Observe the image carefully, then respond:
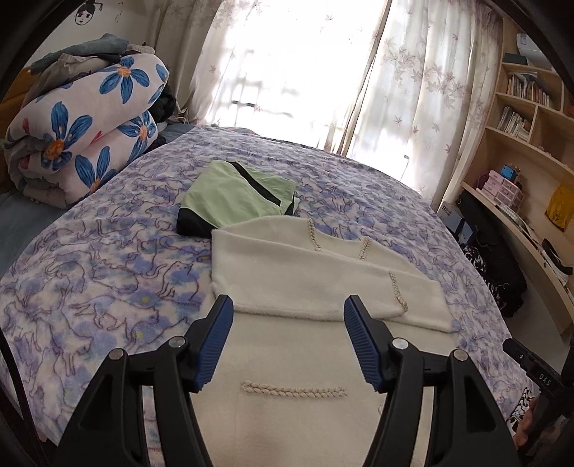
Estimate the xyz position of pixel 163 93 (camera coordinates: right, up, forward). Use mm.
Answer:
(-633, 783, 816)

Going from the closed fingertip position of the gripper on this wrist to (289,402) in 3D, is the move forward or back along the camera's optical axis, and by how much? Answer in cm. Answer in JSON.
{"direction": "forward", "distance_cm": 10.3}

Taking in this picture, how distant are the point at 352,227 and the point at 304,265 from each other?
0.283 meters

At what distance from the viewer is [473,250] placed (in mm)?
976

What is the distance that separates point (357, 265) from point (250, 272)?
0.809 ft

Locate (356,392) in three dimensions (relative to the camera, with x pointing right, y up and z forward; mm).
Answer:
(104, -217, 257)

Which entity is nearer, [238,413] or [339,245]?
[238,413]

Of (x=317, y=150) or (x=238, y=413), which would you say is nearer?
(x=238, y=413)

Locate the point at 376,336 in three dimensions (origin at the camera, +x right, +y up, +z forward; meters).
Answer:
(0.036, -0.037, 0.078)

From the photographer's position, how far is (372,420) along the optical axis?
0.709 feet

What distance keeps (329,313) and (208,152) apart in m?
0.795

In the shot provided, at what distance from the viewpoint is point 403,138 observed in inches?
47.69

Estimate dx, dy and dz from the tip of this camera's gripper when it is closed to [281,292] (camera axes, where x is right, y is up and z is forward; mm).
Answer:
(-7, -51, 257)

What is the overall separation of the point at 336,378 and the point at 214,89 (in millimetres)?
1531

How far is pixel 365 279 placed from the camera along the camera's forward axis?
462 millimetres

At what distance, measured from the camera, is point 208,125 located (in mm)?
1211

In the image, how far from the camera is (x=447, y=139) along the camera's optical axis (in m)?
1.025

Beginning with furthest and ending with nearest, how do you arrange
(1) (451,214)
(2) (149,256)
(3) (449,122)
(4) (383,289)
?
(1) (451,214) → (3) (449,122) → (4) (383,289) → (2) (149,256)

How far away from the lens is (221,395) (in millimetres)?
221

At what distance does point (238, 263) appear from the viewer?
16.35 inches

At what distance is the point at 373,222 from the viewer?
728mm

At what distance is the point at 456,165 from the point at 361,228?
1.203 m

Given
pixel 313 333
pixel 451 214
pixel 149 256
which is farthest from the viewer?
pixel 451 214

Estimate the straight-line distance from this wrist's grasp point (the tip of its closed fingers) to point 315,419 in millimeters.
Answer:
212

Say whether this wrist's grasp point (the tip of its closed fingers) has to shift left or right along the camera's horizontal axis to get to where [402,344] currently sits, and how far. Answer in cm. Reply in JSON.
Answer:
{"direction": "right", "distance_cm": 4.5}

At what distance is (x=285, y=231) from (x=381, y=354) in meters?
0.448

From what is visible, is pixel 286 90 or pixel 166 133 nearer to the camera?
pixel 166 133
